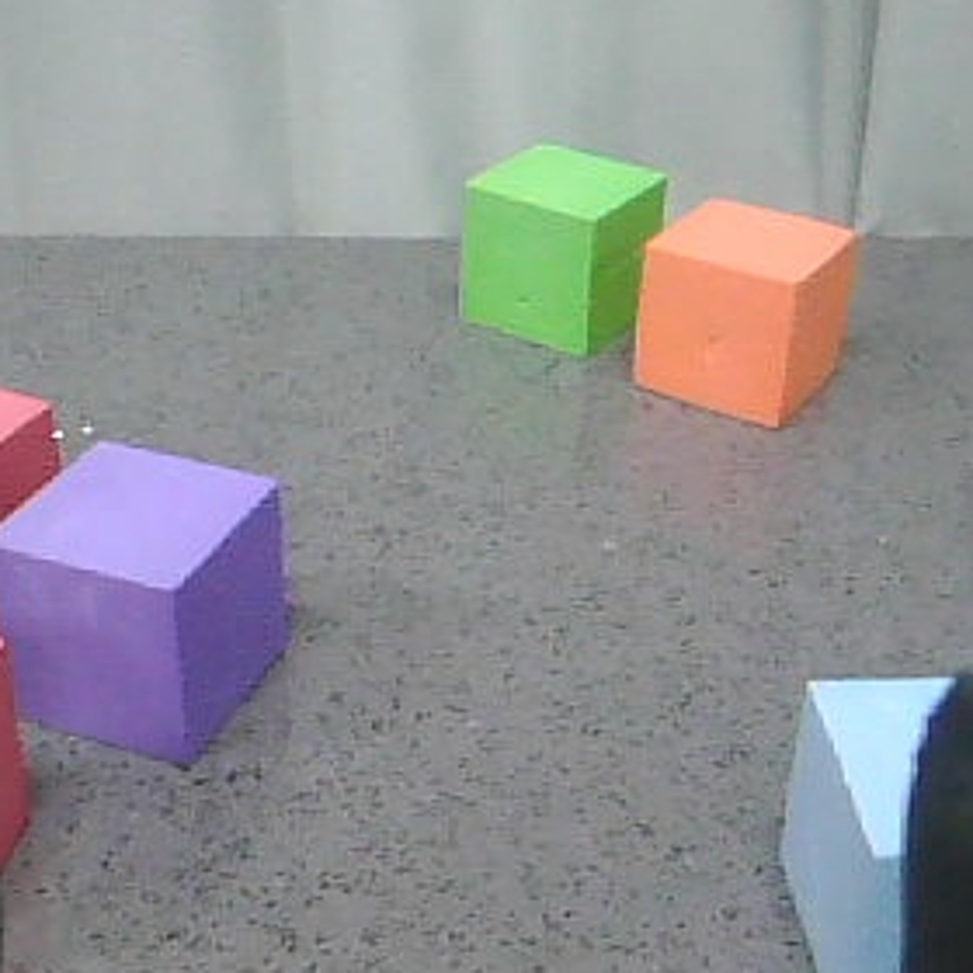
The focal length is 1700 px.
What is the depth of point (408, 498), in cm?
59.1
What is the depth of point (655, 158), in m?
0.769
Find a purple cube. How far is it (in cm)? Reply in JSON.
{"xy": [133, 578], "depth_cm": 44.3}
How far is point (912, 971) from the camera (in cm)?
11.2
